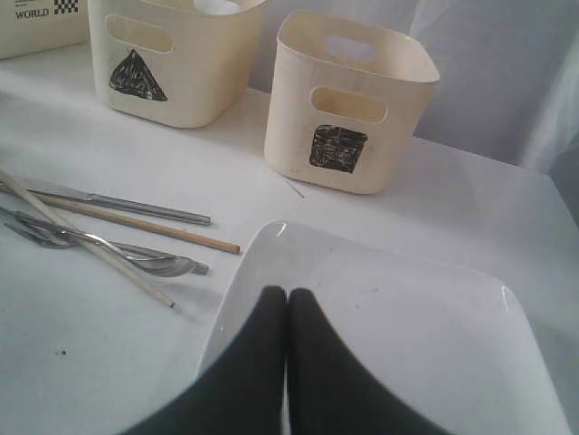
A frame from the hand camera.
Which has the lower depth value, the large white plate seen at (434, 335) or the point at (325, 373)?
point at (325, 373)
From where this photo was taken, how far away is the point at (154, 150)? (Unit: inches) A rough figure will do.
21
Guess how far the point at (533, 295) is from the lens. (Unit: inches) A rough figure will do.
17
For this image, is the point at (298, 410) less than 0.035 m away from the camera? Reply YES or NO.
NO
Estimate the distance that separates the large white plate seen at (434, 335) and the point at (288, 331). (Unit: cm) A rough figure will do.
31
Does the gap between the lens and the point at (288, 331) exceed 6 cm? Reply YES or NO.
YES
